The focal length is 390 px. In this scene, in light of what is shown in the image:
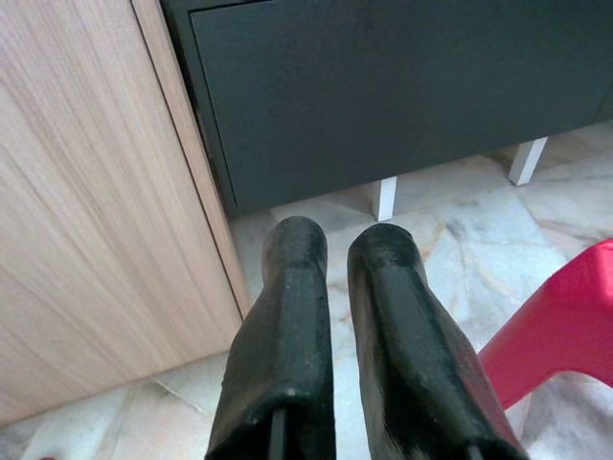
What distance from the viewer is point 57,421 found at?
674 mm

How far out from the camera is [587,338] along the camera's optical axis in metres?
0.30

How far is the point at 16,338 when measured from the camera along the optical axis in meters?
0.48

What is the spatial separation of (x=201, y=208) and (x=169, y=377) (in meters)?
0.43

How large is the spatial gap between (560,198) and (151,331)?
1.02 m

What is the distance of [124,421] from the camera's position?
669mm

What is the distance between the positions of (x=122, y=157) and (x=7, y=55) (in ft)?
0.36

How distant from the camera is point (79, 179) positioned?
14.37 inches

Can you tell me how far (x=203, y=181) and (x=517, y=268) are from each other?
73.4 centimetres

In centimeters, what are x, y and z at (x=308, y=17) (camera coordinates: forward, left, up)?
(50.0, 0.2, 27.4)

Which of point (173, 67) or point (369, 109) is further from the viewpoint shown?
point (369, 109)

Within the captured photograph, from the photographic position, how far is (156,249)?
0.45 meters

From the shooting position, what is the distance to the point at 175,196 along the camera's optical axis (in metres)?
0.41

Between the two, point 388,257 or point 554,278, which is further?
point 554,278

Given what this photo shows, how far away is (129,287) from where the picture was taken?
0.48 metres

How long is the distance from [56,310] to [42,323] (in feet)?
0.10

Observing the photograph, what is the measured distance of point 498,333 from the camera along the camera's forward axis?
0.41 m

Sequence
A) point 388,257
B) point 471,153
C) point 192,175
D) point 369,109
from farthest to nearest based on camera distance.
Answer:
1. point 471,153
2. point 369,109
3. point 192,175
4. point 388,257

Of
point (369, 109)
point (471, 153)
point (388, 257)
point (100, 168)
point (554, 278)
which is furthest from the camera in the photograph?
point (471, 153)

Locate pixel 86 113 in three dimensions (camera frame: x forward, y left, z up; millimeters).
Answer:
(328, 190, 99)

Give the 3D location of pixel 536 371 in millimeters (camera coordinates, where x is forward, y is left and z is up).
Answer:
(362, -211, -132)

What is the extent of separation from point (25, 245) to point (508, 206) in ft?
3.31

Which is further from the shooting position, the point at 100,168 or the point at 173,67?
the point at 100,168
